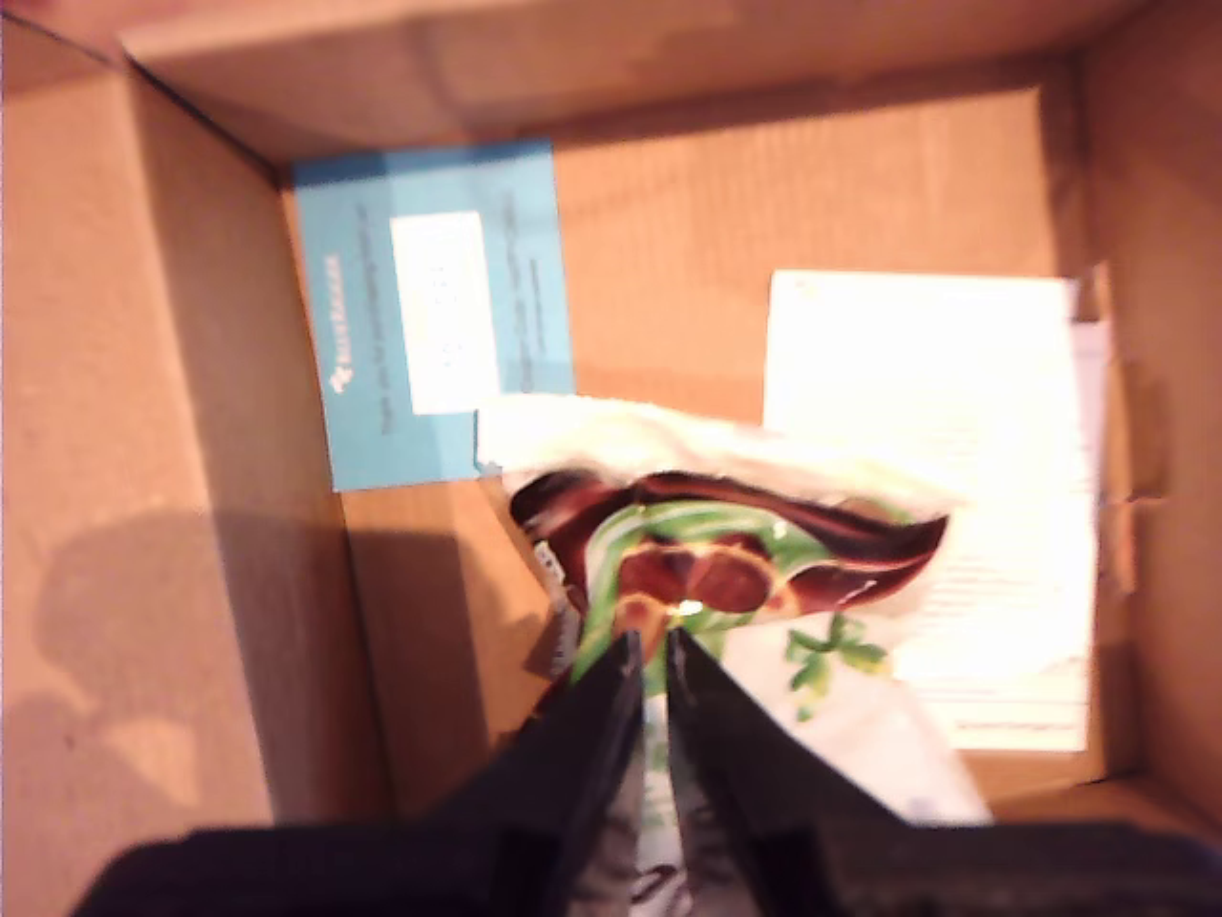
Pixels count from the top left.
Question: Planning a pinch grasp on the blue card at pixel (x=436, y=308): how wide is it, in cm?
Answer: Best guess: 6.3 centimeters.

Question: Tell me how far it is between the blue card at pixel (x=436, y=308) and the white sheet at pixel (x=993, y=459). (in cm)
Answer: About 14.9 centimeters, straight-line.

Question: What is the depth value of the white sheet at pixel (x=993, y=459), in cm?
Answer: Its depth is about 22.6 centimeters.

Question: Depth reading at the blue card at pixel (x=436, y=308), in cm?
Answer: It's 21.7 centimeters away.

